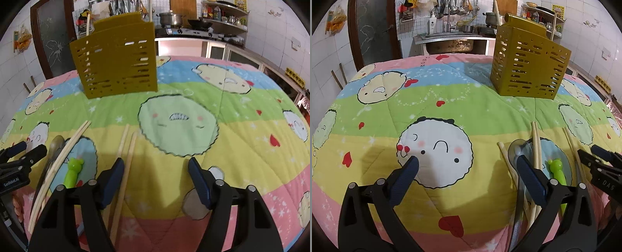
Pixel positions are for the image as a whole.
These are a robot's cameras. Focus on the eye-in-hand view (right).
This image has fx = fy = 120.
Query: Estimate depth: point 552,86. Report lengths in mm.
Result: 204 mm
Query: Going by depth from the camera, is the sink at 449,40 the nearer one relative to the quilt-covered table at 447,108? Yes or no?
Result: no
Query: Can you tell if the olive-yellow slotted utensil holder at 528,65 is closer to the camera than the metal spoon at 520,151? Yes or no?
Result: no
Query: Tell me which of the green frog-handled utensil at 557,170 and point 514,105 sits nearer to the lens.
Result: the green frog-handled utensil at 557,170
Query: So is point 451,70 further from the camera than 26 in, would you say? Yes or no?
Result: no
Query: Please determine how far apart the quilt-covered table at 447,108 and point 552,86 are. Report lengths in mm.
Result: 225 mm
